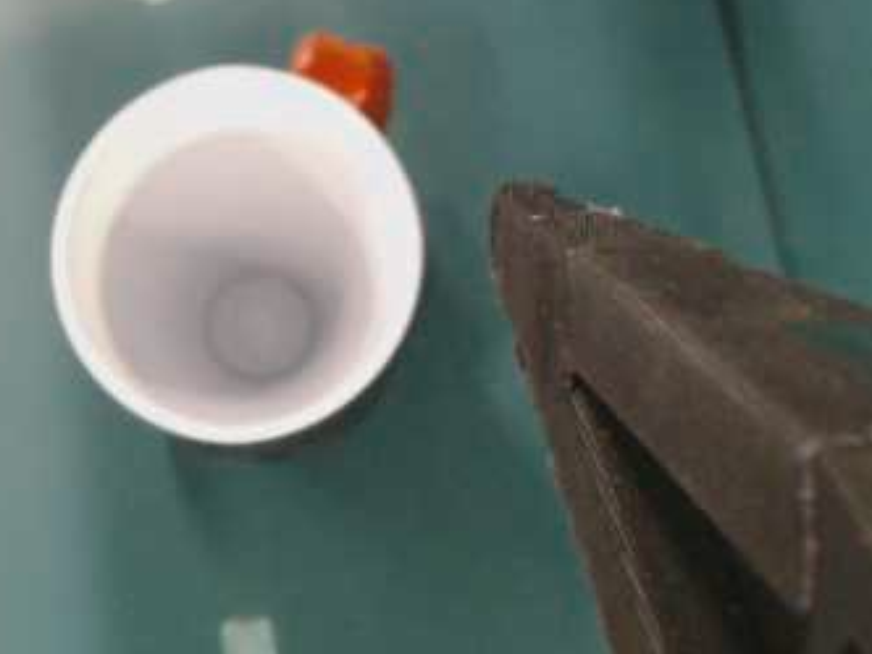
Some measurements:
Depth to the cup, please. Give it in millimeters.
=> About 413 mm
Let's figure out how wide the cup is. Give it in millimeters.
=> About 80 mm
